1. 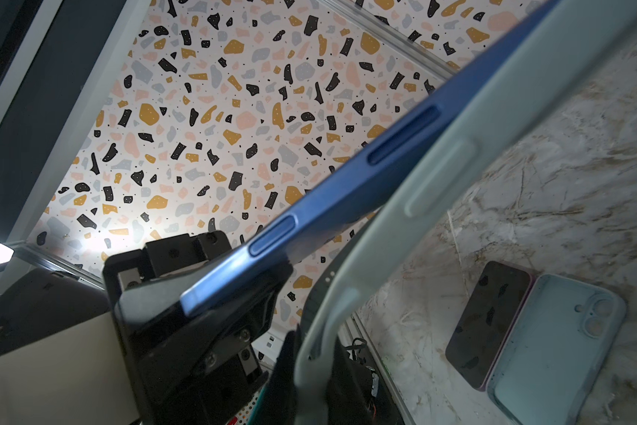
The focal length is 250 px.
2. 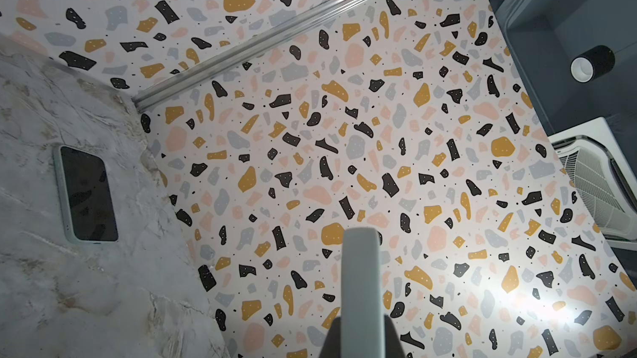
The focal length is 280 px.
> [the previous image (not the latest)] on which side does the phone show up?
right
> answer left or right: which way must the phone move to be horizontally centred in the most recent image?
right
